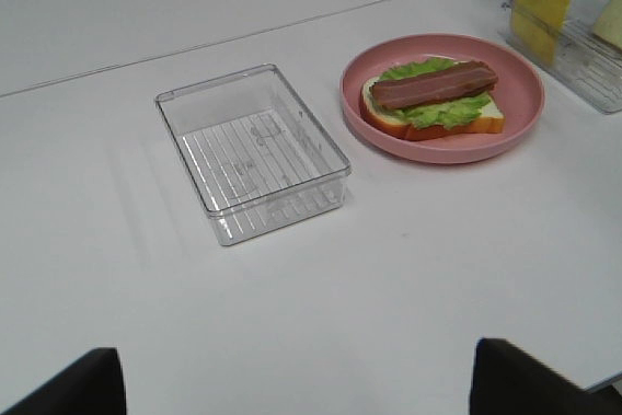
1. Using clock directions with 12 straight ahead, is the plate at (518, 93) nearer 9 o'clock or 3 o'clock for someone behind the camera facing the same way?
3 o'clock
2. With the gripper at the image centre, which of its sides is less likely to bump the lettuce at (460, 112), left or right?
left
